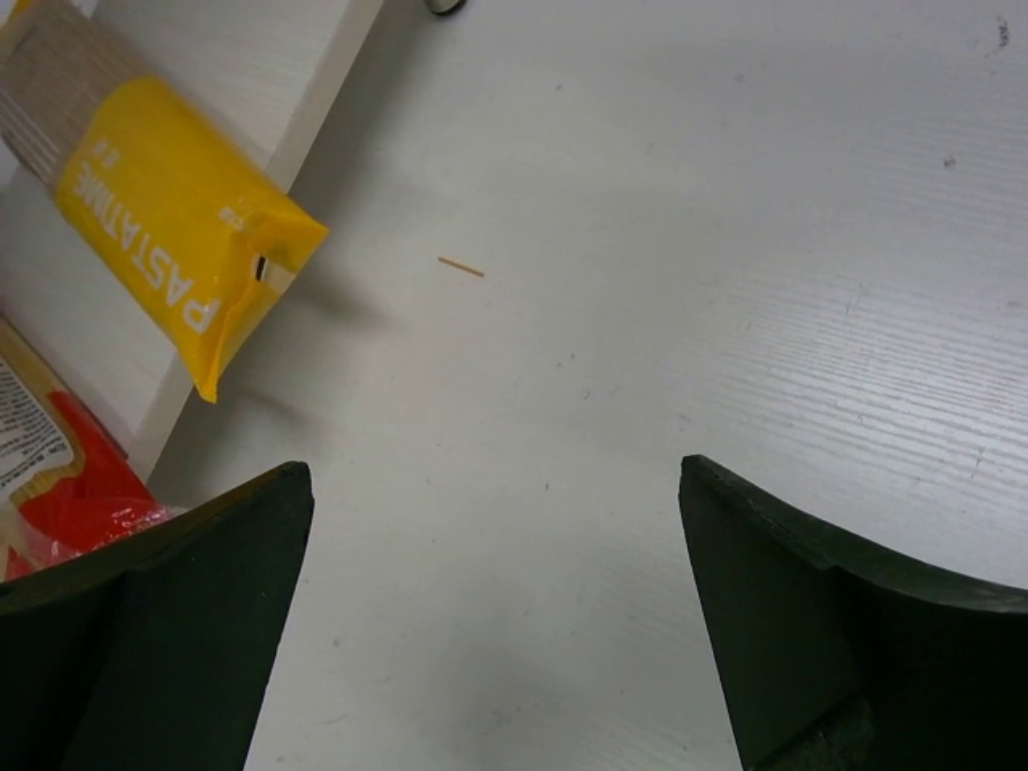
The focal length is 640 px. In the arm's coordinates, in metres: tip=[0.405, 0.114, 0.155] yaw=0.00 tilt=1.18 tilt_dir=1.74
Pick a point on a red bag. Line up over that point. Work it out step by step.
Red bag: pixel (73, 490)
Spot straight below the gripper: (622, 513)
Offset right in the picture ≈ -0.197 m
Offset up in the picture ≈ 0.009 m
Picture right, in the arm's axes = (cos(yaw), sin(yaw)) = (cos(0.00), sin(0.00)) = (1.000, 0.000)
Picture up, in the arm's axes = (-sin(yaw), cos(yaw)) = (0.000, 1.000)
Move = offset right × picture right + offset up × picture up = -0.197 × (1.000, 0.000) + 0.009 × (0.000, 1.000) = (-0.197, 0.009) m
Target = tip + move = (0.405, 0.114) + (-0.197, 0.009) = (0.208, 0.123) m
Length of the move = √((-0.197)² + 0.009²) = 0.197 m
Already lined up (within 0.02 m)? 0.197 ≥ 0.02, so no
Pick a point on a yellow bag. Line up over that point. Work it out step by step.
Yellow bag: pixel (177, 257)
Spot straight below the gripper: (622, 513)
Offset right in the picture ≈ -0.146 m
Offset up in the picture ≈ 0.096 m
Picture right, in the arm's axes = (cos(yaw), sin(yaw)) = (cos(0.00), sin(0.00)) = (1.000, 0.000)
Picture up, in the arm's axes = (-sin(yaw), cos(yaw)) = (0.000, 1.000)
Move = offset right × picture right + offset up × picture up = -0.146 × (1.000, 0.000) + 0.096 × (0.000, 1.000) = (-0.146, 0.096) m
Target = tip + move = (0.405, 0.114) + (-0.146, 0.096) = (0.259, 0.210) m
Length of the move = √((-0.146)² + 0.096²) = 0.175 m
Already lined up (within 0.02 m)? 0.175 ≥ 0.02, so no
